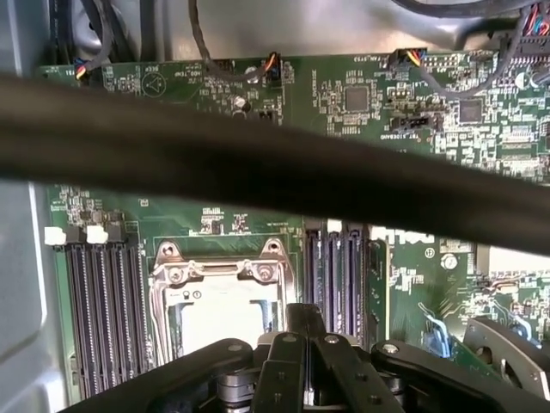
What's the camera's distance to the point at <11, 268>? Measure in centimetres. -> Approximately 15.6 centimetres
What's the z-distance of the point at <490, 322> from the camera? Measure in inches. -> Approximately 6.0 inches
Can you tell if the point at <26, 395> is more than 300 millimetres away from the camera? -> Nope
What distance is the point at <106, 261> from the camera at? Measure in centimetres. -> Approximately 17.7 centimetres
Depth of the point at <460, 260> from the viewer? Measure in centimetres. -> Approximately 17.9 centimetres
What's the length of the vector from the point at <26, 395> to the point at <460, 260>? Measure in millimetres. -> Approximately 229 millimetres
